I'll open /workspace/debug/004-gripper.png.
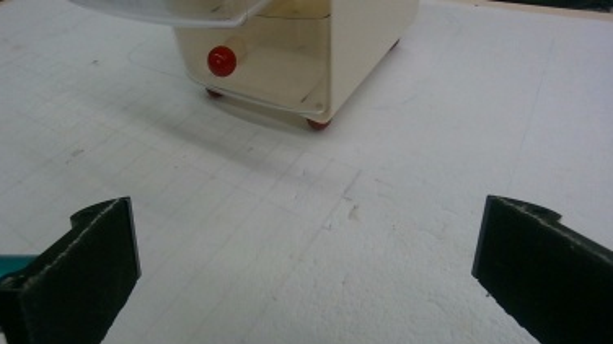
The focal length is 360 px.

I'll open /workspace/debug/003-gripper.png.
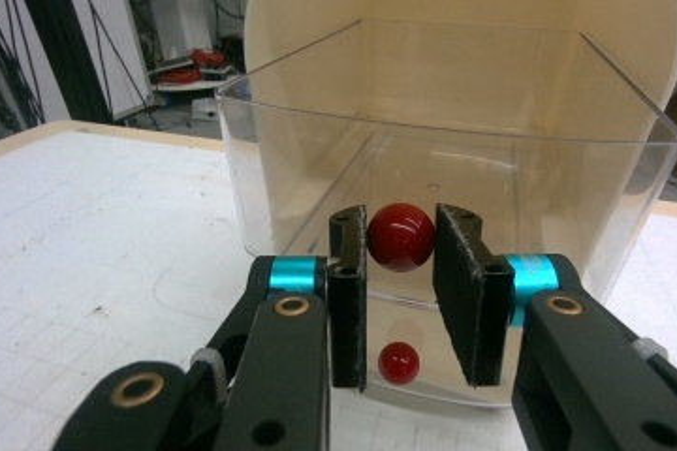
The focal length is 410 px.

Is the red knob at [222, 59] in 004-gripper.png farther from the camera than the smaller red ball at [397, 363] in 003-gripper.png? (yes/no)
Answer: yes
